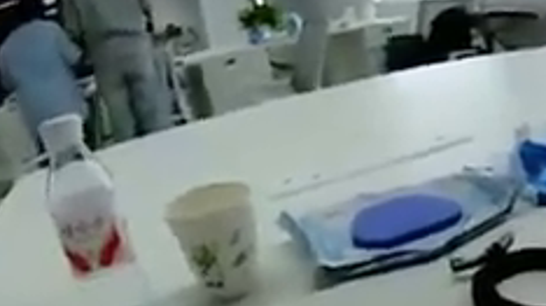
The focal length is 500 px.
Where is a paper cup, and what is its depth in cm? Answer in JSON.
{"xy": [211, 220], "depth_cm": 36.5}
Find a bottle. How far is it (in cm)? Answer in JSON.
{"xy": [82, 188], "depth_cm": 33.5}
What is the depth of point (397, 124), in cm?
78.1
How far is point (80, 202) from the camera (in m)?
0.333
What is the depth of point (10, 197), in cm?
87.3
